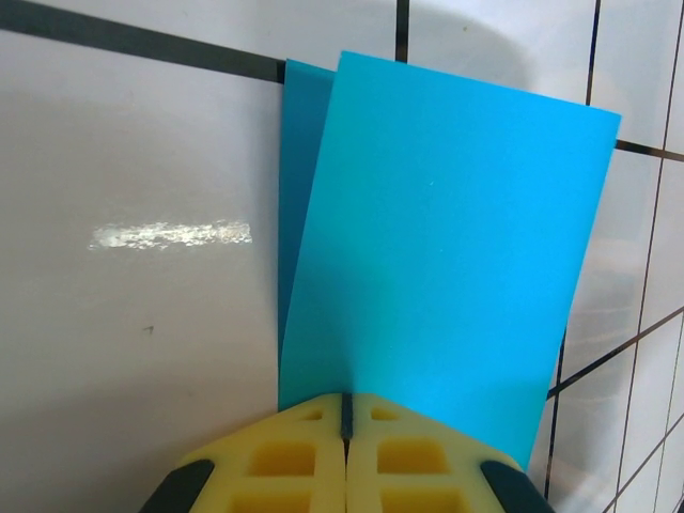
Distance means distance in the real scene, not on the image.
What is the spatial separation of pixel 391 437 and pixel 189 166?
0.182ft

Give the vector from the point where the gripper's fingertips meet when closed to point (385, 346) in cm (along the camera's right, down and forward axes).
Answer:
(0.9, -1.5, 0.1)

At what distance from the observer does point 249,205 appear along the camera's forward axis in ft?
0.244

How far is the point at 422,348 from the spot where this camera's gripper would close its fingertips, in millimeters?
23

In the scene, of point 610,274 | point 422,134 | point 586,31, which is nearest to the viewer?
point 422,134

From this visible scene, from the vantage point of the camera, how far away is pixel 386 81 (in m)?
0.079

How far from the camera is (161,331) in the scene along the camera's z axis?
68mm

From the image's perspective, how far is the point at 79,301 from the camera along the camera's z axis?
6.0cm

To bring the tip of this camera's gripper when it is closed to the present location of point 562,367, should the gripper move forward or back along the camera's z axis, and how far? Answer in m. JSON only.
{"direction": "forward", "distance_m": 0.079}

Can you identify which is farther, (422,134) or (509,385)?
(509,385)

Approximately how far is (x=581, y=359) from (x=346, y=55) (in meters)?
0.173

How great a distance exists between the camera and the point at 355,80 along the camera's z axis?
77mm

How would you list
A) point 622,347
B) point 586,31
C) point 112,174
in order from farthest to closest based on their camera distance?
point 622,347 > point 586,31 > point 112,174

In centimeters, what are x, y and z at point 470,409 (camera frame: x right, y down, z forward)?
(3.6, 4.2, 11.6)

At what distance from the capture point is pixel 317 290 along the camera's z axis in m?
0.084

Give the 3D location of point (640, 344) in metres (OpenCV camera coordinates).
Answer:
(0.173, 0.049, 0.241)

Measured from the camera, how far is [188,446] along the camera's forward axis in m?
0.073

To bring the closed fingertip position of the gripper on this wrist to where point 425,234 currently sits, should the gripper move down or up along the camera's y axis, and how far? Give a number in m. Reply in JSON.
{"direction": "up", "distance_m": 0.040}

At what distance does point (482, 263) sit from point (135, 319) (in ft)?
0.259

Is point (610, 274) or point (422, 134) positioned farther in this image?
point (610, 274)

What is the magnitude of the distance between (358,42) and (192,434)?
8.1 cm

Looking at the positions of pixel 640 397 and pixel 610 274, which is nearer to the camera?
pixel 610 274

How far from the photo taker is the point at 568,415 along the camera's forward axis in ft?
0.604

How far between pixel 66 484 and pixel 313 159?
0.216ft

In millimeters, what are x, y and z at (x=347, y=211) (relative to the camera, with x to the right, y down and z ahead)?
(2, -9, 83)

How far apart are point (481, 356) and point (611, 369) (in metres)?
0.146

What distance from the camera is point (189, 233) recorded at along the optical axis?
0.068m
